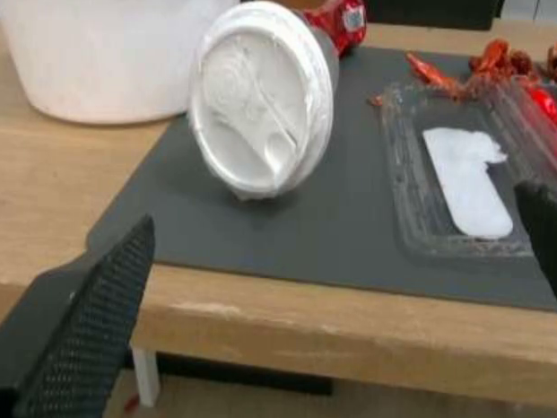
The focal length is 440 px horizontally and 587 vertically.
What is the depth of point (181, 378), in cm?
111.2
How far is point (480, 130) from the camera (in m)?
0.349
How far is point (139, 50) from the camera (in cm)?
33.0
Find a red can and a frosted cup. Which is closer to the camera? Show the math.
Red can: at (336, 18), depth ≈ 48.7 cm
Frosted cup: at (265, 99), depth ≈ 24.5 cm
Compare the depths: 24.5 < 48.7
Closer to the camera: frosted cup
